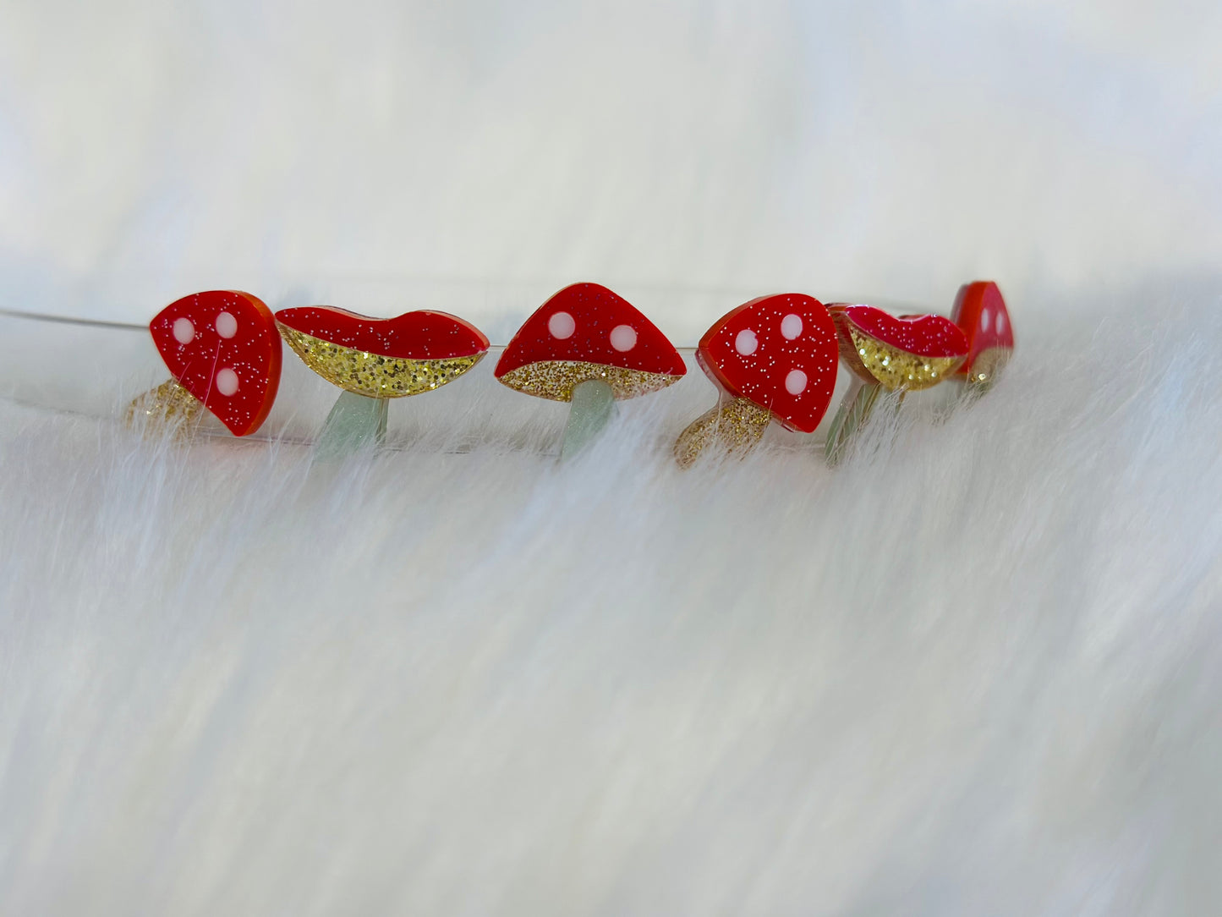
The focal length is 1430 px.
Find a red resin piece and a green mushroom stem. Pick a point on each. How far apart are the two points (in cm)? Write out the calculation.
Red resin piece: pixel (389, 332), depth ≈ 13.5 cm
Green mushroom stem: pixel (852, 419), depth ≈ 14.6 cm
Offset across the image ≈ 4.6 cm
Depth offset = 14.6 - 13.5 = 1.1 cm
Straight-line distance = √(offset across the image² + depth offset²) = √(4.6² + 1.1²) = 4.7 cm
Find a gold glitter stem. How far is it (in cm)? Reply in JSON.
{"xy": [724, 431], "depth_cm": 14.0}
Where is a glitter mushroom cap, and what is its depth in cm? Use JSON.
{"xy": [381, 348], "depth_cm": 13.5}
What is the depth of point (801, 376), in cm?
13.9
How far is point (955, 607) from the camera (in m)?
0.131
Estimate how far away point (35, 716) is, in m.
0.126
